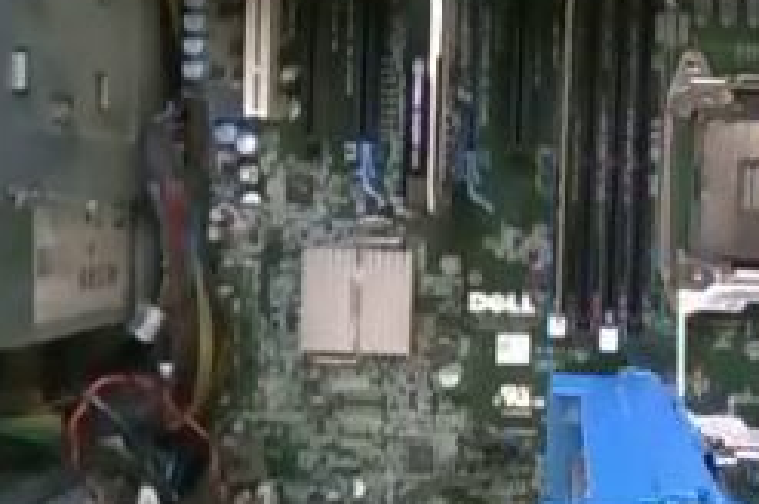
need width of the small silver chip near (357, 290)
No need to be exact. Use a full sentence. The true width of the small silver chip near (357, 290) is 45 mm.
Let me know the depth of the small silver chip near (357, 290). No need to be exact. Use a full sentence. The camera's distance to the small silver chip near (357, 290) comes out to 490 mm.
